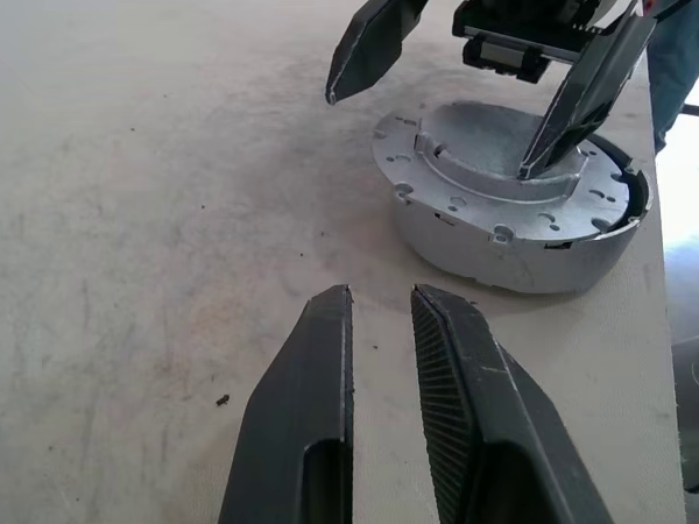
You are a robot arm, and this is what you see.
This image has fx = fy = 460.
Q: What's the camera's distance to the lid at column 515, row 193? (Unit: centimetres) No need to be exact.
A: 16
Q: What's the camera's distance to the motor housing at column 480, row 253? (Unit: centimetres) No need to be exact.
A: 16
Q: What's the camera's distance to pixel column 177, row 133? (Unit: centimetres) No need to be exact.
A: 24
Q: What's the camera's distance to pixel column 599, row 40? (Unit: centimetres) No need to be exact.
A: 16
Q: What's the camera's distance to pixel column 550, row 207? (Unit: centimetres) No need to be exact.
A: 16
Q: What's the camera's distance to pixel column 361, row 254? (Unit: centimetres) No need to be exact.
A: 18
